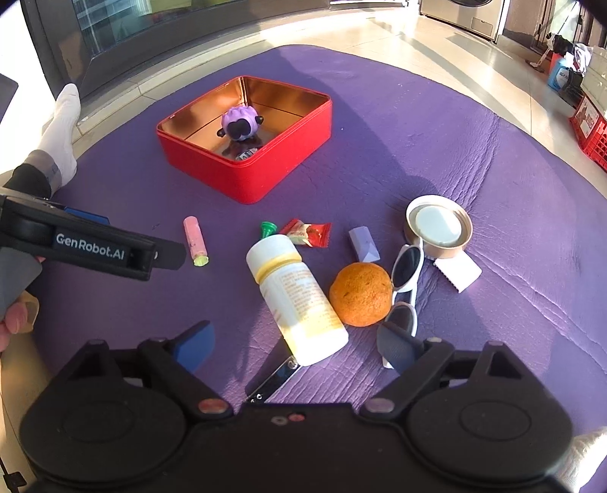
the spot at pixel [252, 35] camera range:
71 cm
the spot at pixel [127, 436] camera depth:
4 cm
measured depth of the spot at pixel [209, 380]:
22 cm
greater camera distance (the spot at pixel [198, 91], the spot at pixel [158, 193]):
the spot at pixel [198, 91]
